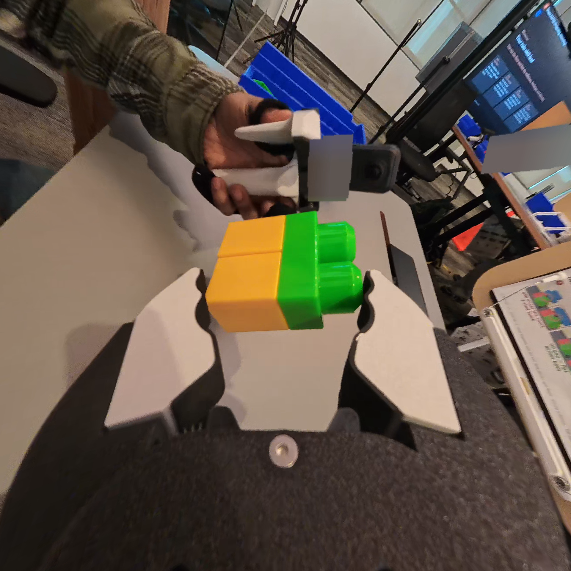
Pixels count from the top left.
how far away is the spot at pixel <322, 15> from the camera in this shot
A) 2288.7 cm
B) 1227.5 cm
C) 658.3 cm
D) 353.0 cm
D
Can you see whether the spot at pixel <197, 93> or the spot at pixel <176, 269> is farther from the camera?
A) the spot at pixel <197, 93>
B) the spot at pixel <176, 269>
B
70 cm: is the spot at pixel <323, 331> farther than that from the camera?
A) Yes
B) No
B
Which is nearer in depth, the spot at pixel <311, 371> or the spot at pixel <188, 362>?
A) the spot at pixel <188, 362>
B) the spot at pixel <311, 371>
A
depth of the spot at pixel <108, 144>
A) 294.9 cm
B) 140.1 cm
C) 31.6 cm
D) 66.6 cm
C
Using depth, how far is the spot at pixel <197, 93> from the spot at pixel <323, 331>?
A) 32.6 cm
B) 8.1 cm
C) 16.3 cm
A
